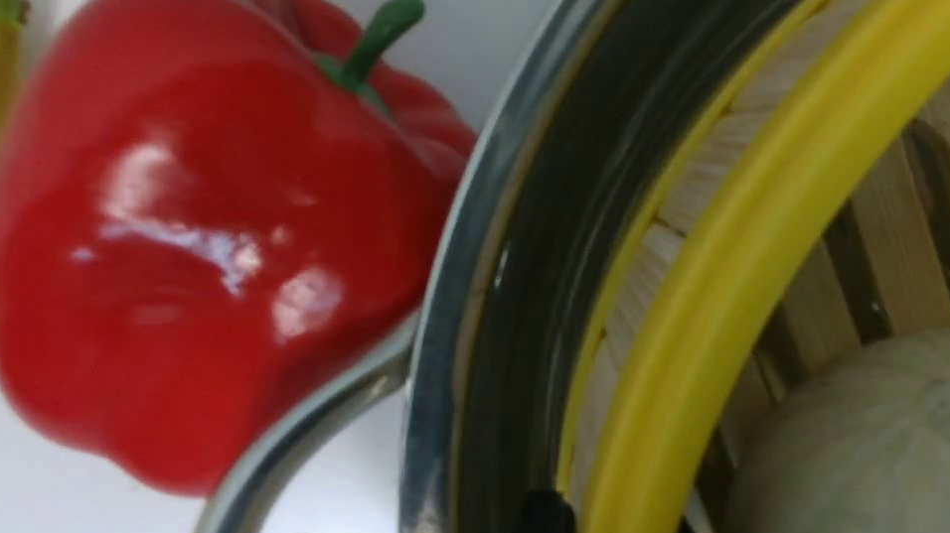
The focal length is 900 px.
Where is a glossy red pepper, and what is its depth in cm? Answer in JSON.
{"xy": [189, 237], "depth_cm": 12.7}
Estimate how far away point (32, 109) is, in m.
0.131
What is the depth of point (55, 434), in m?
0.152
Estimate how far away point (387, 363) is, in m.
0.131
